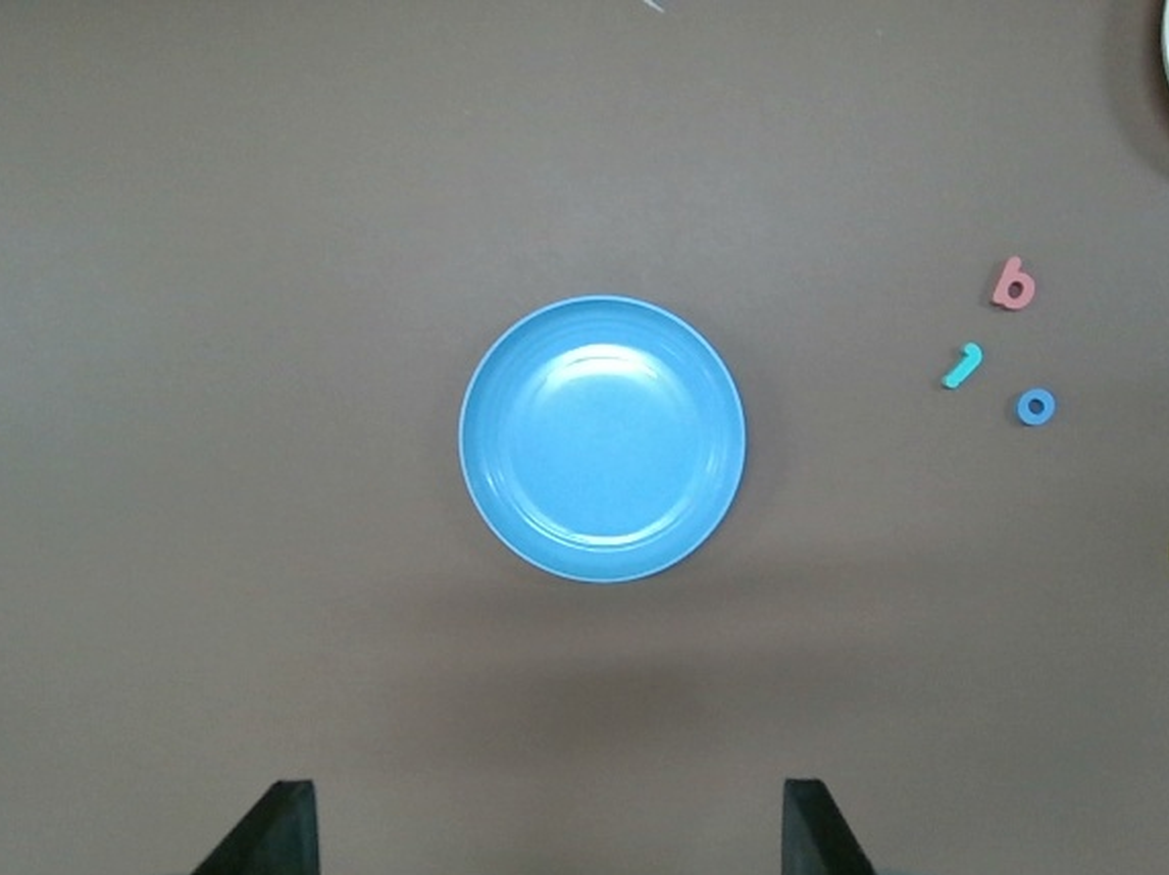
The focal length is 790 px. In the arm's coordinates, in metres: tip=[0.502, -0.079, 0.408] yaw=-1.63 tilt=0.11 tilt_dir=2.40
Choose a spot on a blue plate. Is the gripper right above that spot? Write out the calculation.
Blue plate: at (602, 423)
Where the gripper would land: (628, 486)
Offset right in the picture ≈ -0.018 m
Offset up in the picture ≈ 0.044 m
Picture right, in the arm's axes = (cos(yaw), sin(yaw)) = (cos(-1.63), sin(-1.63)) = (-0.059, -0.998)
Picture up, in the arm's axes = (-sin(yaw), cos(yaw)) = (0.998, -0.059)
Move = offset right × picture right + offset up × picture up = -0.018 × (-0.059, -0.998) + 0.044 × (0.998, -0.059) = (0.045, 0.015) m
New position = tip + move = (0.502, -0.079) + (0.045, 0.015) = (0.547, -0.064) m
Length of the move = √(0.045² + 0.015²) = 0.047 m
Lined up (within 0.02 m)? 0.047 ≥ 0.02, so no
